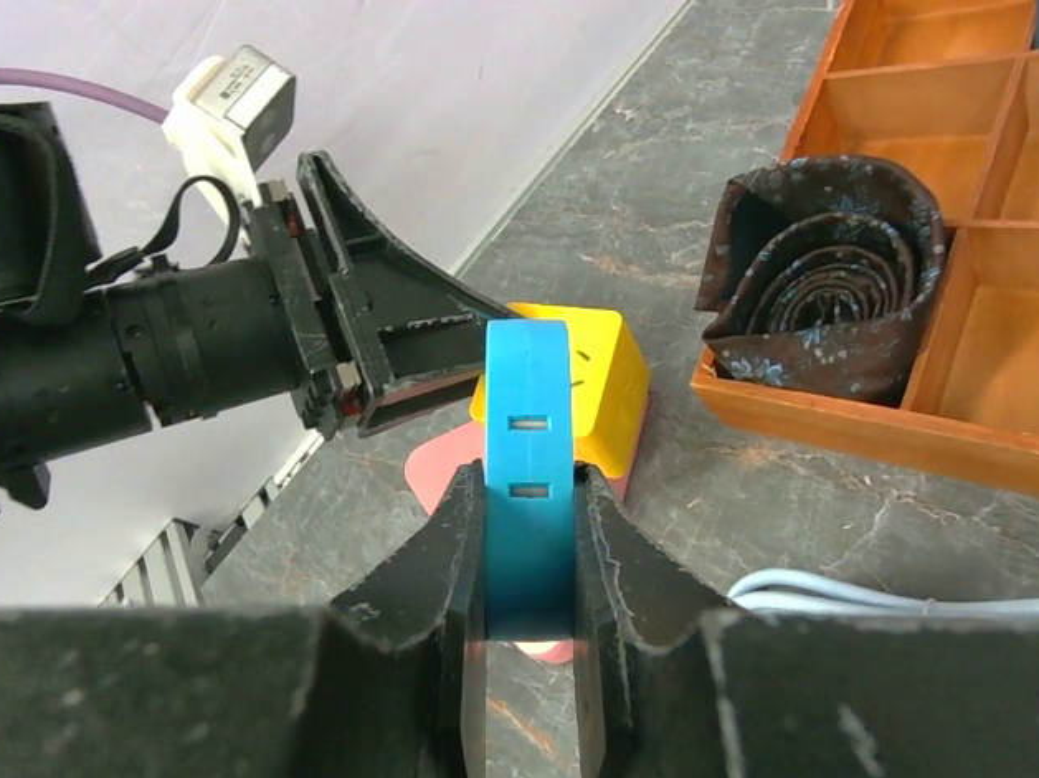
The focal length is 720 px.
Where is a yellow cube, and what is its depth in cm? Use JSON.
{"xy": [607, 359], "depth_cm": 30.0}
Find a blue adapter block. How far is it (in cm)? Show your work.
Position in the image: (529, 441)
Endpoints: (529, 319), (529, 640)
Size in pixels = 640 − 319 = 321 px
Physical size ≈ 6.0 cm
Depth = focal length × physical size / size in pixels = 720 × 6.0 / 321 = 13.5 cm
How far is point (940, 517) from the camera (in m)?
0.283
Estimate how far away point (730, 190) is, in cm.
29.2
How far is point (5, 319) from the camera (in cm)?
22.9
